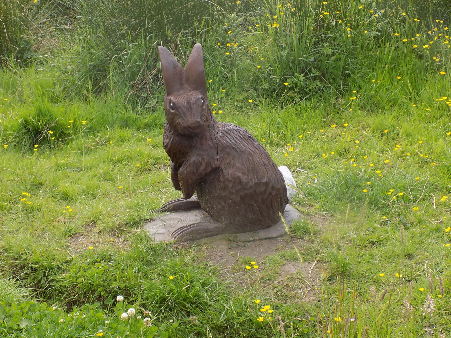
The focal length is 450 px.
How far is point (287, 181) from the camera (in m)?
3.805
